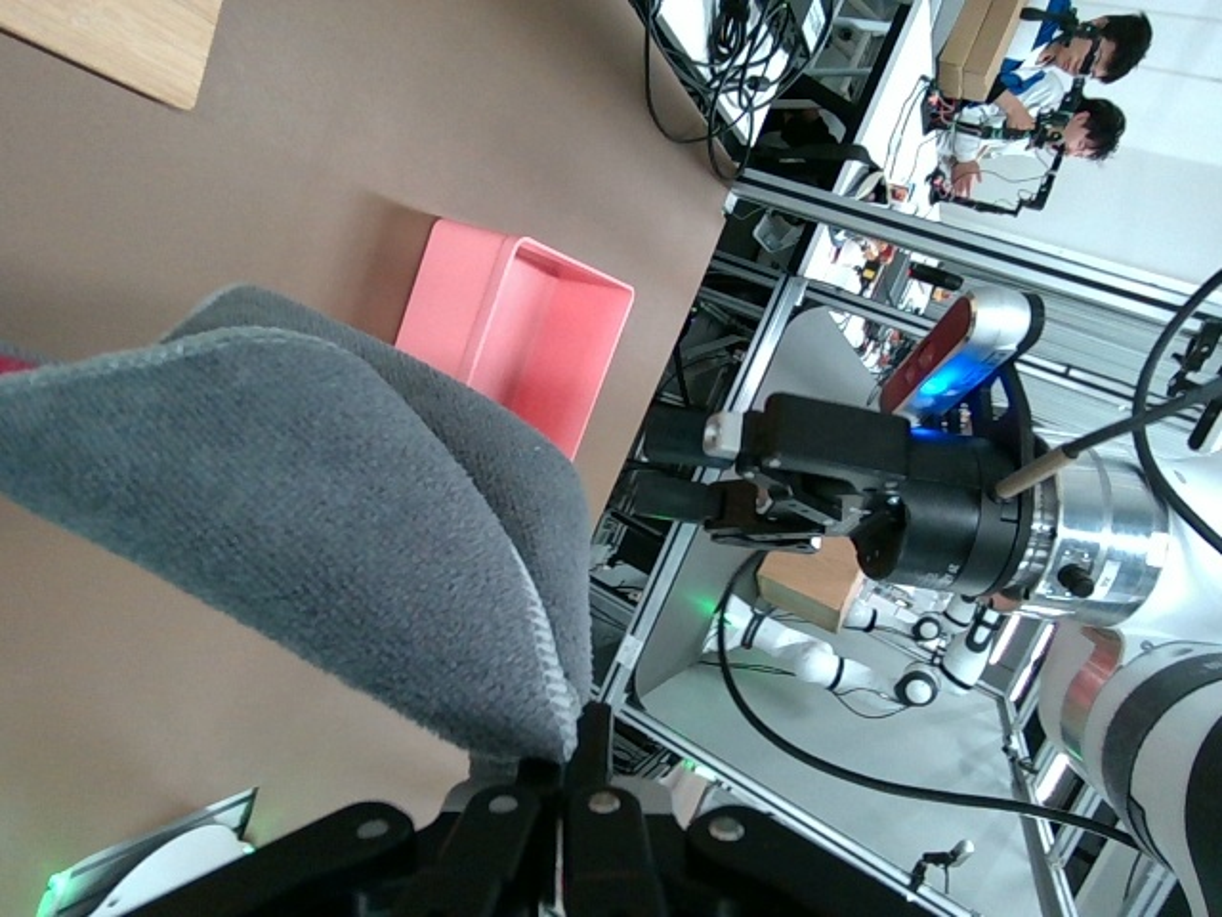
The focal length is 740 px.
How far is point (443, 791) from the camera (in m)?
1.229
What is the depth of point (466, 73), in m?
0.635
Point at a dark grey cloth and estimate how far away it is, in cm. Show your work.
Location: (333, 491)
Opposite edges: (90, 361), (588, 635)
Size in pixels = √((588 - 90)² + (635 - 361)²) = 568 px
Real size ≈ 10.8 cm
Distance from the camera = focal length · real size / size in pixels = 740 · 10.8 / 568 = 14.1 cm
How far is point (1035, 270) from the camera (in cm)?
108.6
